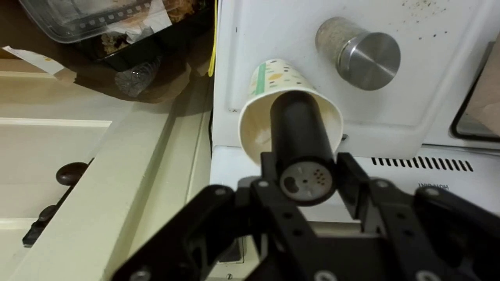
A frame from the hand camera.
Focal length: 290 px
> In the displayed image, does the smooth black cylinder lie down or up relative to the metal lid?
down
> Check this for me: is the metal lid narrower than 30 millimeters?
no
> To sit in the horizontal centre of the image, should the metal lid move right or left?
left
